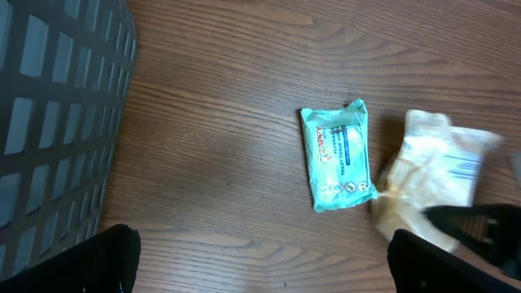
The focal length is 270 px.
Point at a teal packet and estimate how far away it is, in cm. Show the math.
Pixel: (335, 127)
Edge pixels: (333, 109), (346, 206)
Span in the image = sqrt((346 - 333)^2 + (206 - 109)^2) = 98 px
True span: about 12.0 cm
Depth = focal length * true span / span in the image = 270 * 12.0 / 98 = 33.1 cm
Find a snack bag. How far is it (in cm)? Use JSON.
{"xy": [431, 176], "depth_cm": 31.6}
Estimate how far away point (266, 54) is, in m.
0.316
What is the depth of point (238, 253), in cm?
33.4
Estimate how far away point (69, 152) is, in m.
0.176
